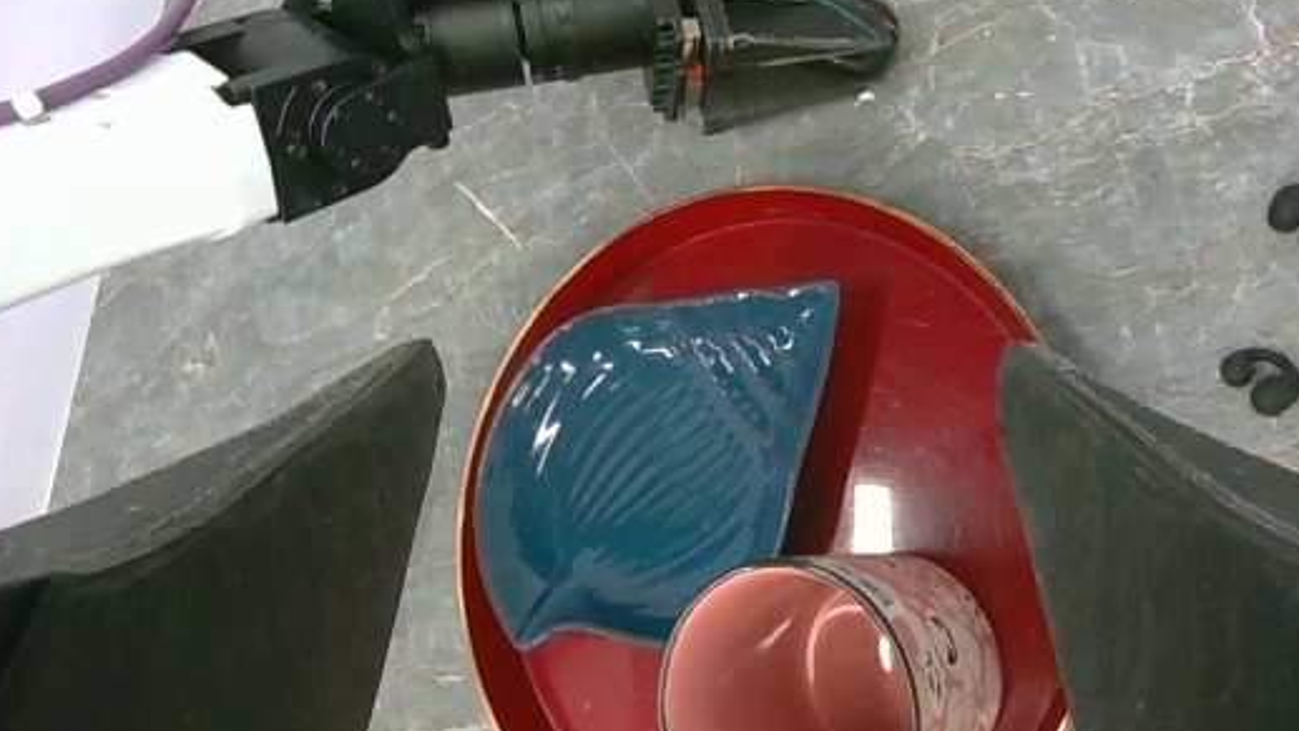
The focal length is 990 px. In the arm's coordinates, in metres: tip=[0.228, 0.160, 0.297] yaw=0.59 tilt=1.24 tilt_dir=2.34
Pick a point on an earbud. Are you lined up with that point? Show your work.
Earbud: pixel (1277, 390)
Spot straight below the gripper: (1061, 485)
Gap right in the picture ≈ 0.081 m
Gap up in the picture ≈ 0.029 m
Picture right, in the arm's axes = (cos(yaw), sin(yaw)) = (cos(0.59), sin(0.59)) = (0.831, 0.556)
Picture up, in the arm's axes = (-sin(yaw), cos(yaw)) = (-0.556, 0.831)
Move = gap right × picture right + gap up × picture up = 0.081 × (0.831, 0.556) + 0.029 × (-0.556, 0.831) = (0.051, 0.069) m
Goal = tip + move = (0.228, 0.160) + (0.051, 0.069) = (0.279, 0.229) m
Length of the move = √(0.051² + 0.069²) = 0.086 m
Lined up (within 0.02 m)? 0.086 ≥ 0.02, so no
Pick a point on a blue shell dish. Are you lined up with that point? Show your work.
Blue shell dish: pixel (646, 438)
Spot straight below the gripper: (1061, 485)
Gap right in the picture ≈ -0.176 m
Gap up in the picture ≈ 0.027 m
Picture right, in the arm's axes = (cos(yaw), sin(yaw)) = (cos(0.59), sin(0.59)) = (0.831, 0.556)
Picture up, in the arm's axes = (-sin(yaw), cos(yaw)) = (-0.556, 0.831)
Move = gap right × picture right + gap up × picture up = -0.176 × (0.831, 0.556) + 0.027 × (-0.556, 0.831) = (-0.161, -0.075) m
Goal = tip + move = (0.228, 0.160) + (-0.161, -0.075) = (0.067, 0.085) m
Length of the move = √((-0.161)² + (-0.075)²) = 0.178 m
Lined up (within 0.02 m)? 0.178 ≥ 0.02, so no
